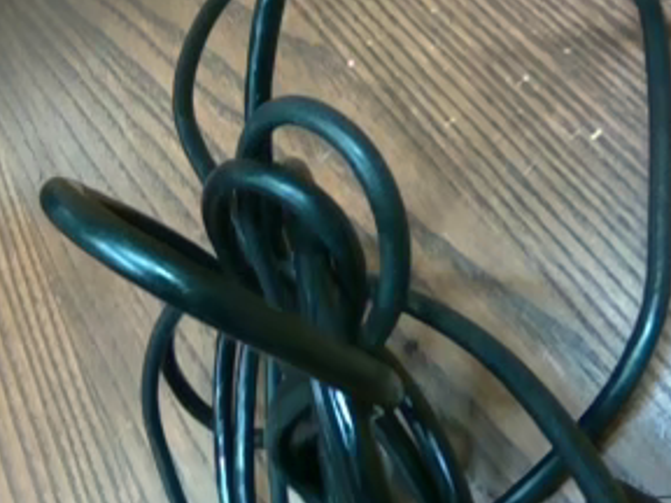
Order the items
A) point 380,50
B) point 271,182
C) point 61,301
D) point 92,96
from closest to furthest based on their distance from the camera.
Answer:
point 271,182 < point 380,50 < point 61,301 < point 92,96

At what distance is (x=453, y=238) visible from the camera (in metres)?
0.179

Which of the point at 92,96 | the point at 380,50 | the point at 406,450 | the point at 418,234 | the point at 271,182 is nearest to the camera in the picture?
the point at 271,182

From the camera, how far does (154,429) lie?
0.201 meters

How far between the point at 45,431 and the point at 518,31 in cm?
17.8

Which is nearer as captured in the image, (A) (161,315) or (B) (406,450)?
(B) (406,450)

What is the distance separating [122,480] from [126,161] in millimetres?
101

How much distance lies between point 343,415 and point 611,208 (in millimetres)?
87

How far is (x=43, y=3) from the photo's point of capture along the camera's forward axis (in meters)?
0.297

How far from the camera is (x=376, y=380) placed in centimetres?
9.6

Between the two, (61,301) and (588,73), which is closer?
(588,73)

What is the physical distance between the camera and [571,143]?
17.2 cm

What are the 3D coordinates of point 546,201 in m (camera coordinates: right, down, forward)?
(0.045, -0.011, 0.171)

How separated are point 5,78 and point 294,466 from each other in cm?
23.5

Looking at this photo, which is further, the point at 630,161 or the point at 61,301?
the point at 61,301

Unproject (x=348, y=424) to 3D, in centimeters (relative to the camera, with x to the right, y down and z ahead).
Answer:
(0.1, 2.4, 10.4)

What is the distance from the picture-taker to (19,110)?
284 mm

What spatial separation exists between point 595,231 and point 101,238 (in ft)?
0.371

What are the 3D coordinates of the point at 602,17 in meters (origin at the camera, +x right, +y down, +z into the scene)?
(0.059, -0.052, 0.176)

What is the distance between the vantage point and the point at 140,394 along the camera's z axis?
0.701 feet

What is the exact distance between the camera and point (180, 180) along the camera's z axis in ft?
0.750

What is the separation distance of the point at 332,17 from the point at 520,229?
8.6 centimetres

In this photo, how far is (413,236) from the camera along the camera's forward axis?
184 mm
